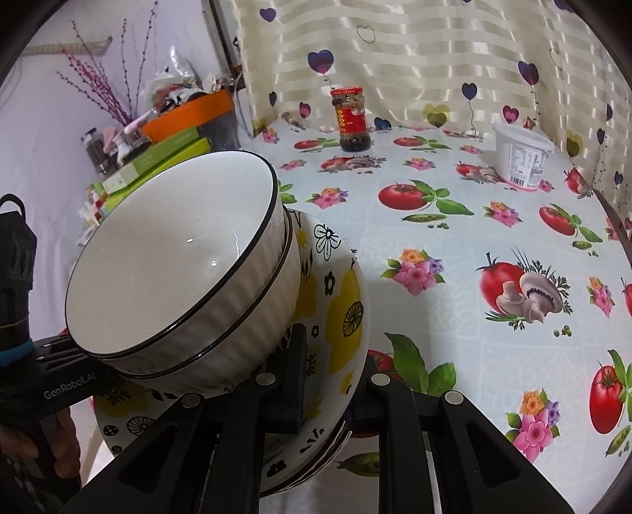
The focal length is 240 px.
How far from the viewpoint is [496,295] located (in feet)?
0.567

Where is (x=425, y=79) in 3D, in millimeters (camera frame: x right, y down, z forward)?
(253, -437, 390)

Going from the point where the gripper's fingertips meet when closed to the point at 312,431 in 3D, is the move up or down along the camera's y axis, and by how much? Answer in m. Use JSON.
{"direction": "down", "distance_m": 0.019}

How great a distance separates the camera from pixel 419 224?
0.257 metres

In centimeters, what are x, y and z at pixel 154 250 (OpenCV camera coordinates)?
(-11.2, -1.3, 14.3)

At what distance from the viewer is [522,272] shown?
0.178 metres

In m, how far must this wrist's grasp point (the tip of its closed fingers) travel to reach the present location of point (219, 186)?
0.107

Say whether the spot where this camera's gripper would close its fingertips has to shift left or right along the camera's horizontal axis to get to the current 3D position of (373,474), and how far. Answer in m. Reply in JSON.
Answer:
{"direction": "right", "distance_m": 0.035}

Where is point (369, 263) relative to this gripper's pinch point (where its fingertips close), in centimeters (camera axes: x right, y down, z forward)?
(5.2, -4.2, 10.3)

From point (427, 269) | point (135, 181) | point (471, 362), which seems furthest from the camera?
point (135, 181)

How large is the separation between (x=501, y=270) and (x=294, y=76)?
62.0 cm

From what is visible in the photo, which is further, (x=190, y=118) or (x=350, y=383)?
(x=190, y=118)

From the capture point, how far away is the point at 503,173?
0.941 feet

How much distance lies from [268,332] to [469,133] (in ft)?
2.165

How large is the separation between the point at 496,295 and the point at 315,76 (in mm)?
595

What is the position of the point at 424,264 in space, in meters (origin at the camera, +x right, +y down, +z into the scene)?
(0.105, -0.005, 0.217)

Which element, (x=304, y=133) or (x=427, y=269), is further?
(x=304, y=133)

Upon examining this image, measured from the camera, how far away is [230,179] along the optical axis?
132mm

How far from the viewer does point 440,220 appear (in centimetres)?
25.6

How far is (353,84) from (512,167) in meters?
0.403

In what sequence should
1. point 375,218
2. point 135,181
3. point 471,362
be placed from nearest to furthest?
point 471,362
point 375,218
point 135,181

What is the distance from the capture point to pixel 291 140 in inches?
22.41

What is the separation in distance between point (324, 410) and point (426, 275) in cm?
17.0

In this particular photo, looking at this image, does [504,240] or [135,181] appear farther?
[135,181]

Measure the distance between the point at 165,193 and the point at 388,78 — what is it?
0.553m

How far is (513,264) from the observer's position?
0.187m

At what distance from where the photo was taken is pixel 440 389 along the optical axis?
137 mm
